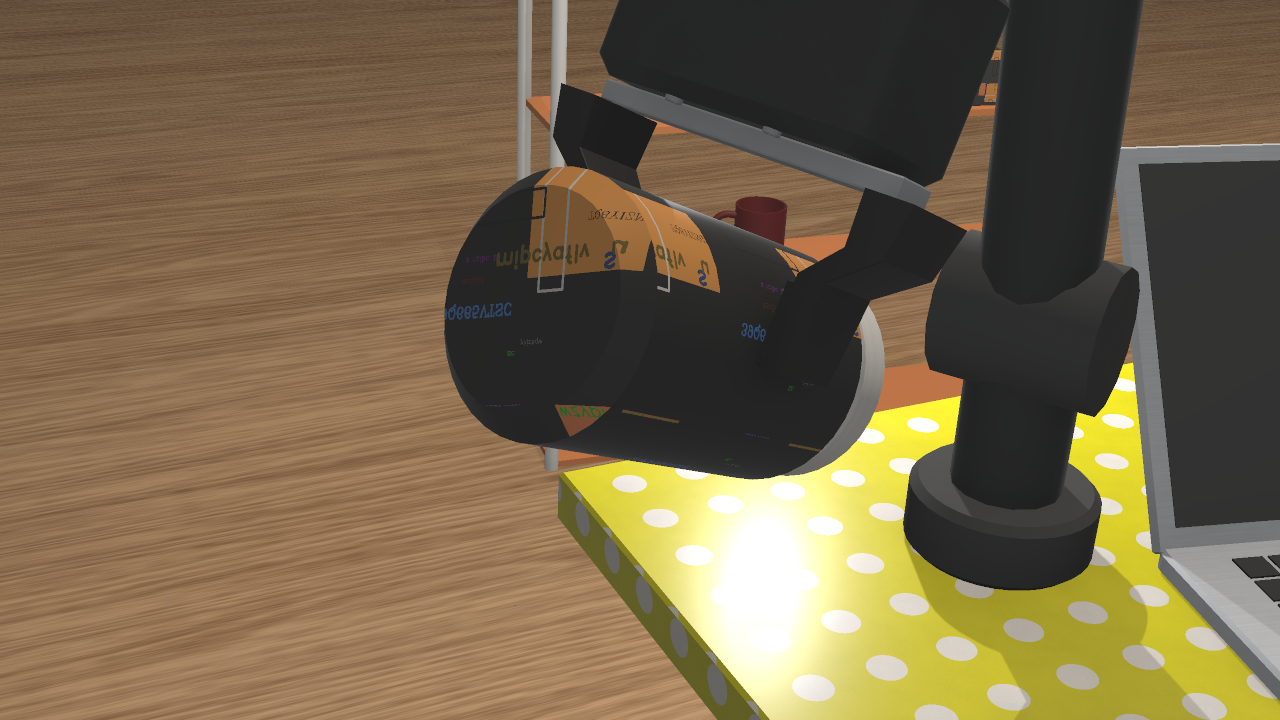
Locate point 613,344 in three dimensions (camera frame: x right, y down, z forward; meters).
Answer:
(-0.006, -0.004, 0.345)

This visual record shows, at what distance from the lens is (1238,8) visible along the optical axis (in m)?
5.047

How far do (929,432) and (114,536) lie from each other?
4.243ft

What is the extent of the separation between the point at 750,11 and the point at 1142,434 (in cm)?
43.7

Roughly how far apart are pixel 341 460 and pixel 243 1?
2.876 metres

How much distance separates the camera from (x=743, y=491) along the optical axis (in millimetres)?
786

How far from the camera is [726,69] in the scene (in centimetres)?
38.3

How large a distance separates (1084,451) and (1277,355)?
126 millimetres

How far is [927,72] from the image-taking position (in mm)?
367

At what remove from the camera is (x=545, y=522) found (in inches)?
75.65

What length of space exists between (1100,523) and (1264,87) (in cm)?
372.0

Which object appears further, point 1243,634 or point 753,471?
point 1243,634

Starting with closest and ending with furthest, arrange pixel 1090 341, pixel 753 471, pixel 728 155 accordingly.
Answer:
pixel 753 471, pixel 1090 341, pixel 728 155

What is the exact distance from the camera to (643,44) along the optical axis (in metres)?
0.401

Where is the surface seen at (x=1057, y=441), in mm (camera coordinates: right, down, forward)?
(193, 38, 701)

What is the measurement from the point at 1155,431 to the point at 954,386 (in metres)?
1.592

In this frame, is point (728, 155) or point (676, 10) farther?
point (728, 155)

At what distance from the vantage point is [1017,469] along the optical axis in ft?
2.304

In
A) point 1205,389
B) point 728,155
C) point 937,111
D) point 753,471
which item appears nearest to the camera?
point 937,111

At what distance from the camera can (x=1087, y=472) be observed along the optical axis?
0.820 meters

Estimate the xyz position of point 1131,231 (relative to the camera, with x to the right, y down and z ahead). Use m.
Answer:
(0.241, -0.063, 0.743)

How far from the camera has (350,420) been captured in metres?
2.149
